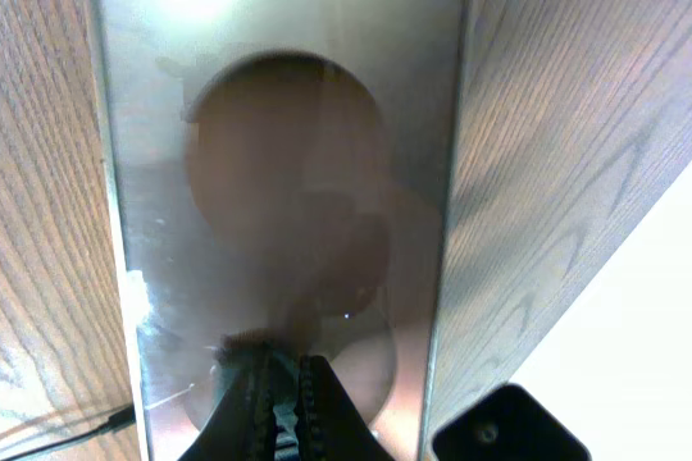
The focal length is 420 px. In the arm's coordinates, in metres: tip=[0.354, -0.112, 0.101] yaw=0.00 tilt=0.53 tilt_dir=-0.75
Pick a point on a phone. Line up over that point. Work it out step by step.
Phone: pixel (505, 430)
Going straight down, the gripper lands at: (187, 129)
Error right in the image ≈ 0.075 m
Error up in the image ≈ -0.066 m
Image right, in the arm's axes = (cos(yaw), sin(yaw)) = (cos(0.00), sin(0.00)) = (1.000, 0.000)
Image up, in the arm's axes = (-sin(yaw), cos(yaw)) = (0.000, 1.000)
Move = error right · image right + error up · image up = 0.075 · (1.000, 0.000) + (-0.066) · (0.000, 1.000) = (0.075, -0.066) m
New position = tip + move = (0.354, -0.112) + (0.075, -0.066) = (0.429, -0.178) m
Distance to move = √(0.075² + (-0.066)²) = 0.100 m
Lined up before moving (within 0.02 m)? 0.100 ≥ 0.02, so no
